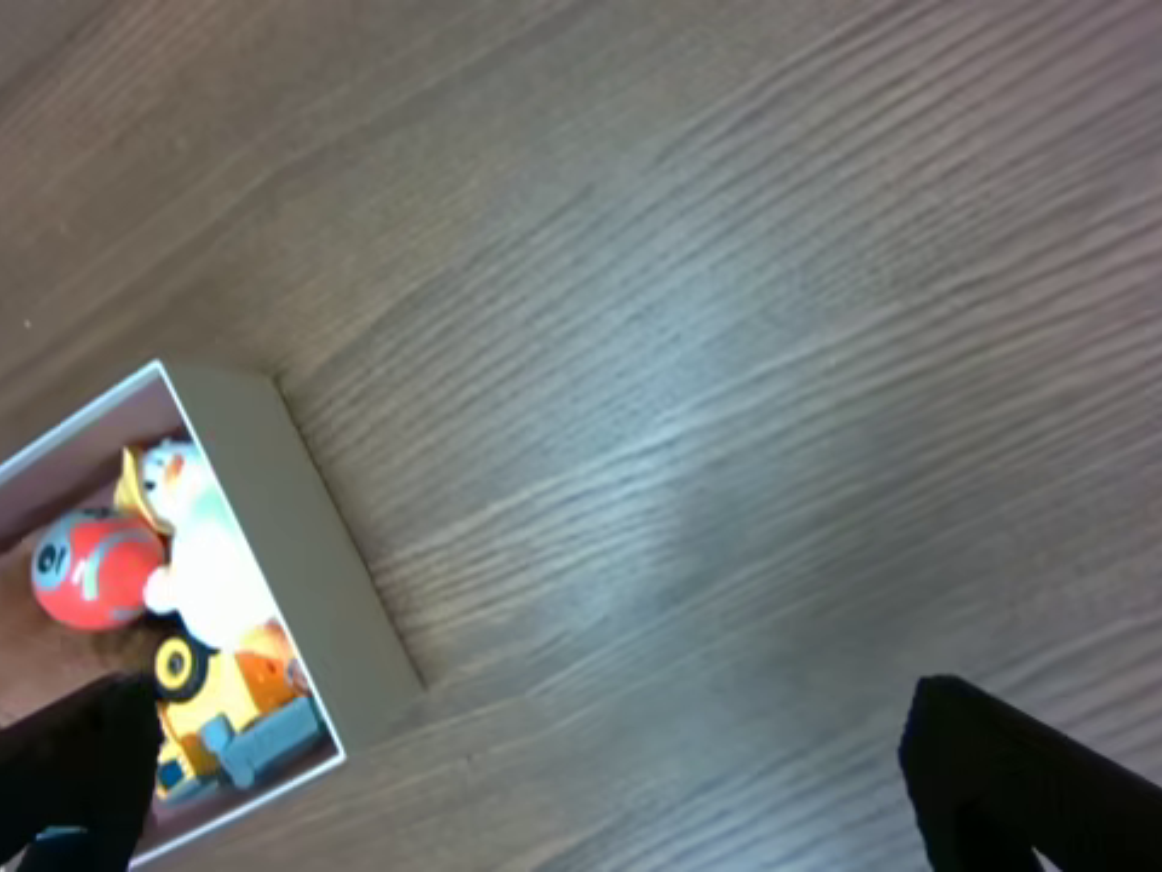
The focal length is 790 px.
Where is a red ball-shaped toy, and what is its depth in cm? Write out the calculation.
Position in the image: (98, 555)
Opposite edges: (98, 509), (98, 628)
Size in pixels = 628 - 509 = 119 px
Physical size ~ 5.6 cm
Depth = focal length * physical size / size in pixels = 790 * 5.6 / 119 = 37.2 cm
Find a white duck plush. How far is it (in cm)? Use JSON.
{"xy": [211, 589], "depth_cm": 36.5}
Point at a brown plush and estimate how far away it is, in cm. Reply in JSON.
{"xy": [32, 657], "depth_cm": 37.8}
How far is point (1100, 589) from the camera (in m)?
0.33
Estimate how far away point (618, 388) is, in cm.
38.4
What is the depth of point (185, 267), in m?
0.45
